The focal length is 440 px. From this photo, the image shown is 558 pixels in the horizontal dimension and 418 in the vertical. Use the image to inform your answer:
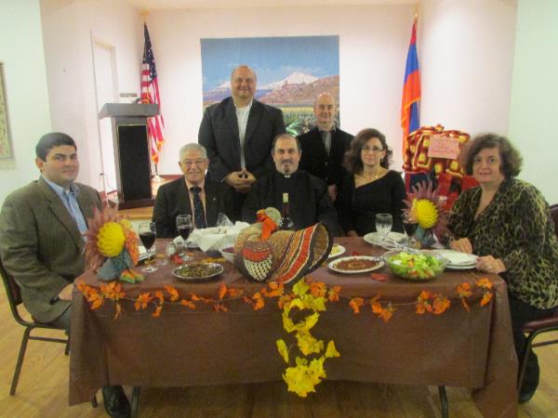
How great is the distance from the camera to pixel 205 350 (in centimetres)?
177

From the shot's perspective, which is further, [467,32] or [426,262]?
[467,32]

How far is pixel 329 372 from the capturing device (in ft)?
5.85

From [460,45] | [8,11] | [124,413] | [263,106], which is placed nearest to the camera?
[124,413]

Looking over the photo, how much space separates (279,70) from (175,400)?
4917 mm

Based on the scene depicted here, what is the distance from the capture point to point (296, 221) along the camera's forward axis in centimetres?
284

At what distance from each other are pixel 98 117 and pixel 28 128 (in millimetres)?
939

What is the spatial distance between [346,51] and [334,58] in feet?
0.63

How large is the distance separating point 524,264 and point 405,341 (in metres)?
0.64

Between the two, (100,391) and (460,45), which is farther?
(460,45)

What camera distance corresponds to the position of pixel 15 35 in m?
3.84

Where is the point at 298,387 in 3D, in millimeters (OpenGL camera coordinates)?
(75, -702, -1732)

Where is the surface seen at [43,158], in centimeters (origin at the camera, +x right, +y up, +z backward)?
(-121, 26, -226)

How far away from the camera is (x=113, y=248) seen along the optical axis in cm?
163

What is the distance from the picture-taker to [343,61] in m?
6.10

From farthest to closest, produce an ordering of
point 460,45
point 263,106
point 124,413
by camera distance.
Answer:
1. point 460,45
2. point 263,106
3. point 124,413

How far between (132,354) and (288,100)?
4971mm

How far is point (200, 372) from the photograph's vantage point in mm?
1801

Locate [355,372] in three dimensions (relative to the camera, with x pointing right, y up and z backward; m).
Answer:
(0.31, -0.65, -1.77)

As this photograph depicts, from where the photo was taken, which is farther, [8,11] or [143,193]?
[143,193]

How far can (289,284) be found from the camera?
1.63 metres

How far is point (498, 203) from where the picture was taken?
2031 millimetres

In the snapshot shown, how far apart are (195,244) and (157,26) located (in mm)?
4905
